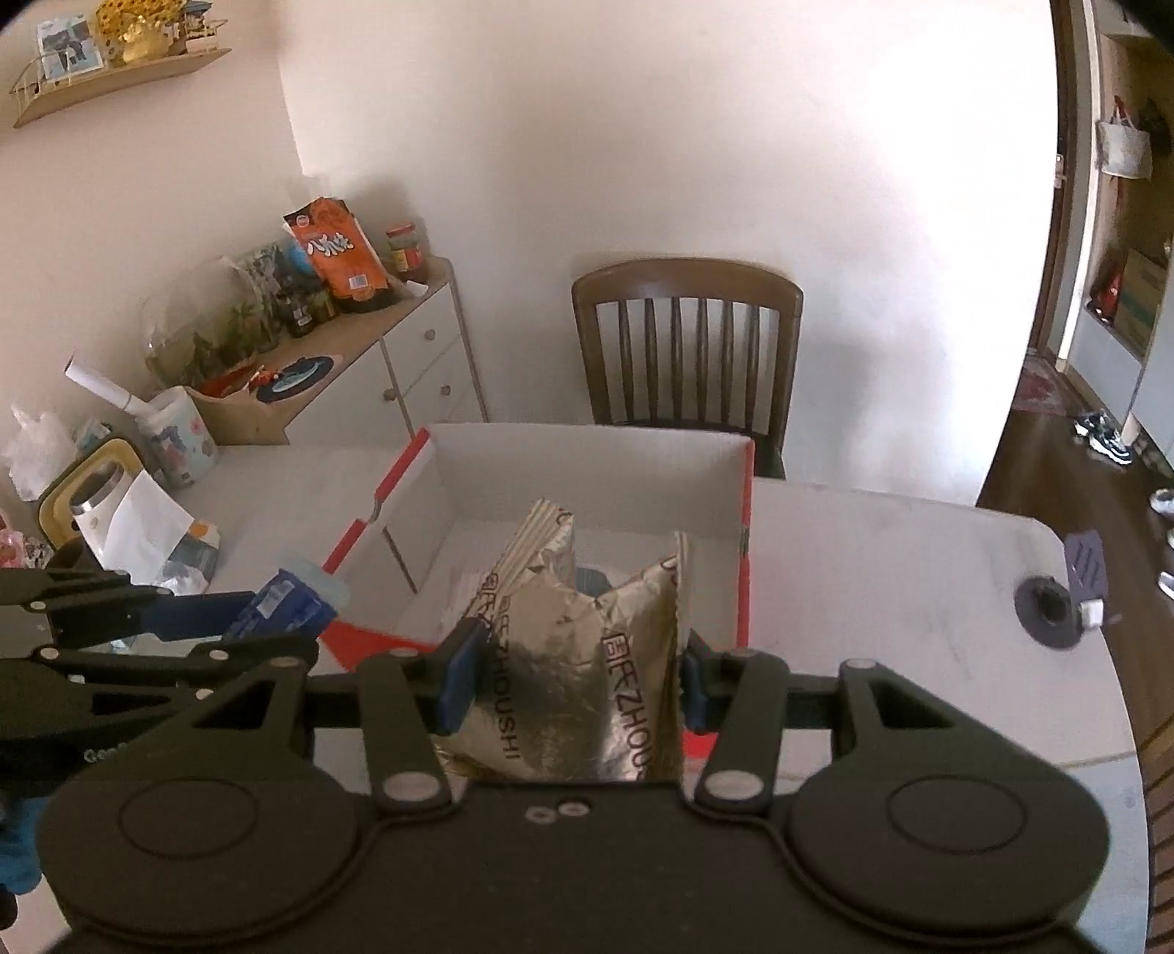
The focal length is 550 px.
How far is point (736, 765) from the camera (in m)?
0.060
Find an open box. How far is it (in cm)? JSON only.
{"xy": [587, 470], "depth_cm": 44.3}
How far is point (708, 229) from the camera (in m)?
0.917
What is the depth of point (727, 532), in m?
0.448
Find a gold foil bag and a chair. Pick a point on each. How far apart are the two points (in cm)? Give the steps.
Gold foil bag: at (579, 660), depth ≈ 11.4 cm
Chair: at (676, 280), depth ≈ 96.9 cm
Gap across the image ≈ 49.4 cm
Depth gap = 96.9 - 11.4 = 85.5 cm
Distance = sqrt(gap across the image^2 + depth gap^2) = sqrt(49.4^2 + 85.5^2) = 98.7 cm
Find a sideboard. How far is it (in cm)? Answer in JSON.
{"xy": [412, 352], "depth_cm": 99.4}
